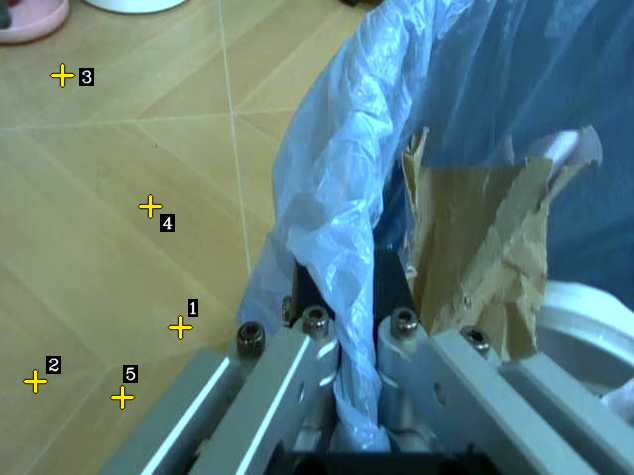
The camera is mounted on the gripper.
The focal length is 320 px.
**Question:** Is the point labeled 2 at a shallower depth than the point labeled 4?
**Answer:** yes

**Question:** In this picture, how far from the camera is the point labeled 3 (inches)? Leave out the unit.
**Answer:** 27.9

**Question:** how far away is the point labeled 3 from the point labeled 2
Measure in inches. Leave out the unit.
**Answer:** 21.1

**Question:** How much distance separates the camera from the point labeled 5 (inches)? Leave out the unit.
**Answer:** 17.1

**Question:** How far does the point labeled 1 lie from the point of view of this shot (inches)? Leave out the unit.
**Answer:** 19.3

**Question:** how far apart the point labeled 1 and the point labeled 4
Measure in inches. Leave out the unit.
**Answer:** 7.7

